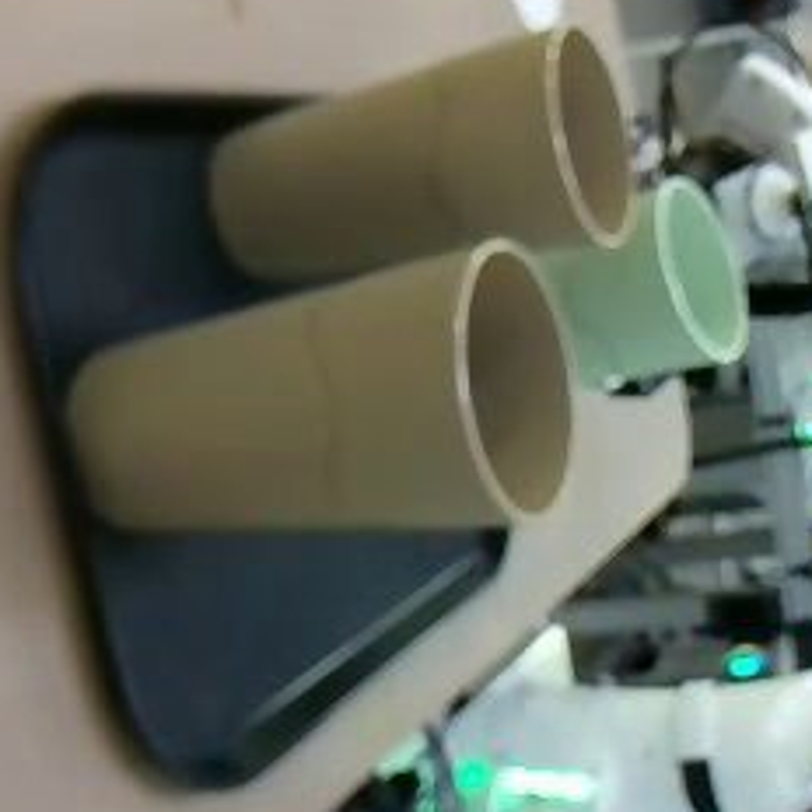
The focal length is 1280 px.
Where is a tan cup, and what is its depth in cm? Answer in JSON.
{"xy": [481, 145], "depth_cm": 44.0}
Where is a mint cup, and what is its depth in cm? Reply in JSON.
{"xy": [652, 302], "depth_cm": 56.1}
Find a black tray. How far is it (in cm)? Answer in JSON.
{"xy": [232, 635], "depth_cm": 49.5}
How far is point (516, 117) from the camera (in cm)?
43.2
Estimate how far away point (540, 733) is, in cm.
99.7
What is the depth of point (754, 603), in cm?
240.9
